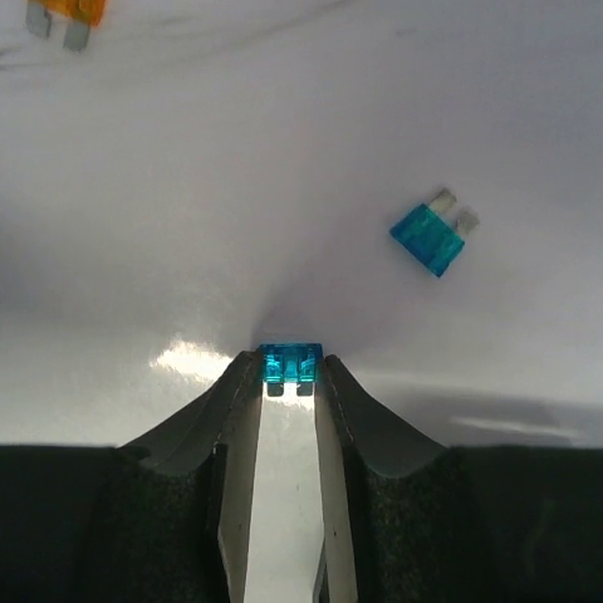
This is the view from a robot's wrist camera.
- gripper to the blue fuse near 423,233: go left or go right?
= right
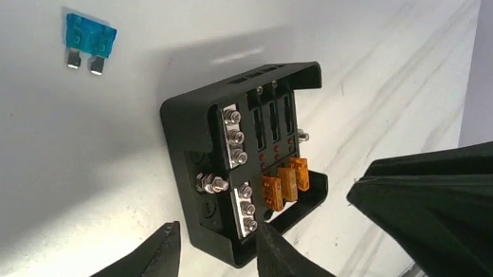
- gripper to the blue fuse near 90,37: go left or go right?
= left
